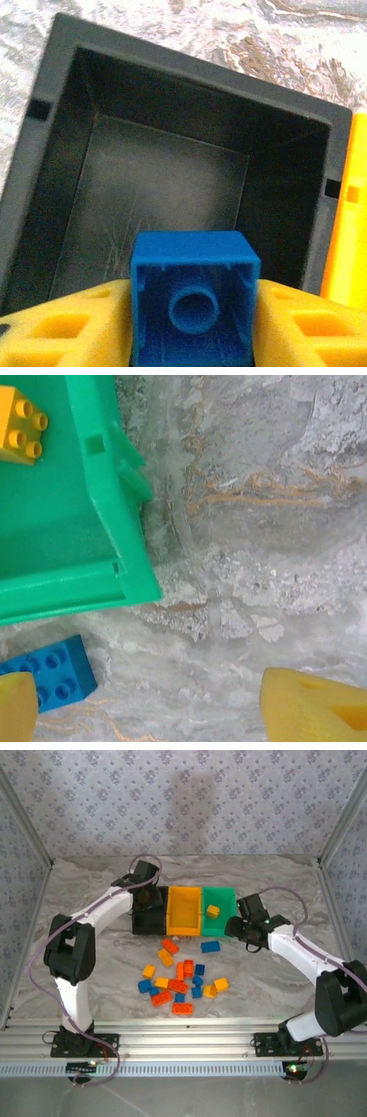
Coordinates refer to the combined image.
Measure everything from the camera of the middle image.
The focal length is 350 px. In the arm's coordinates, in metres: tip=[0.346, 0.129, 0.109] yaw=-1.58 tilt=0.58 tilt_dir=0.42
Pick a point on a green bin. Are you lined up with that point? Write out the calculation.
Green bin: at (34, 599)
Where the gripper would land: (196, 635)
Error right in the image ≈ -0.069 m
Error up in the image ≈ 0.021 m
Image right, in the arm's axes = (cos(yaw), sin(yaw)) = (cos(-1.58), sin(-1.58)) = (-0.009, -1.000)
Image up, in the arm's axes = (-sin(yaw), cos(yaw)) = (1.000, -0.009)
Move = error right · image right + error up · image up = -0.069 · (-0.009, -1.000) + 0.021 · (1.000, -0.009) = (0.022, 0.069) m
Goal = tip + move = (0.346, 0.129) + (0.022, 0.069) = (0.368, 0.198) m
Distance to move = √(0.022² + 0.069²) = 0.072 m
Lined up (within 0.02 m)? 0.072 ≥ 0.02, so no
